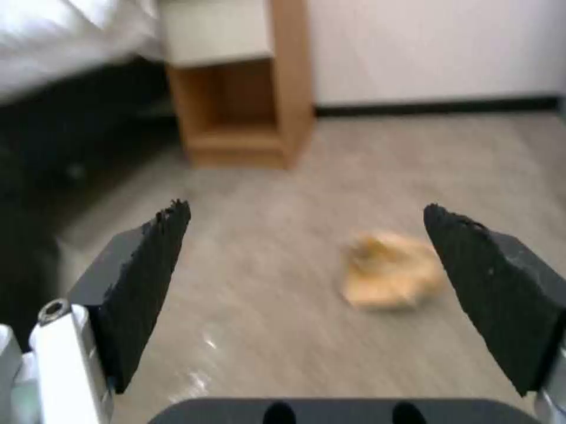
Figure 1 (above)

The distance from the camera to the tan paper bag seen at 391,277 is 19.4 inches.
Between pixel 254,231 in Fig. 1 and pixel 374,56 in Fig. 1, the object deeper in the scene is pixel 374,56 in Fig. 1.
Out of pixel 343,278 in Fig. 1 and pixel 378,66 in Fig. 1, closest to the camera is pixel 343,278 in Fig. 1.
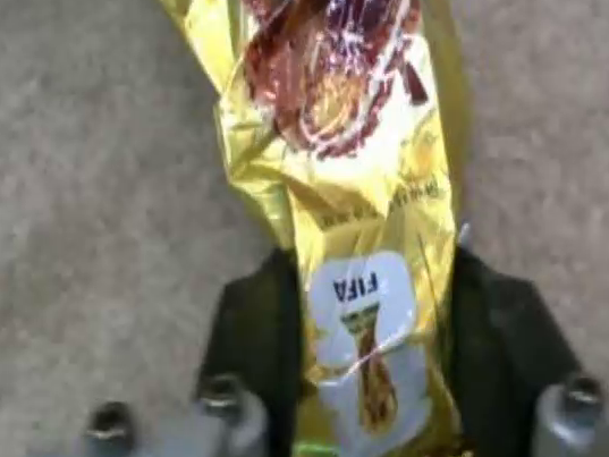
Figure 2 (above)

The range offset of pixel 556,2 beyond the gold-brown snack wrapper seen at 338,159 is 1.6 inches.
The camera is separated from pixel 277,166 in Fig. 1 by 37.3 inches.
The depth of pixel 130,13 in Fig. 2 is 6.6 inches.
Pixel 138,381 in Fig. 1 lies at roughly 18.5 inches from the camera.
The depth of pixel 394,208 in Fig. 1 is 27.6 inches.
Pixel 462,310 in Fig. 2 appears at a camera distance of 4.0 inches.
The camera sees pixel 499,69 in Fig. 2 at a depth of 5.7 inches.
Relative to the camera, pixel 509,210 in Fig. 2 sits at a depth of 5.0 inches.
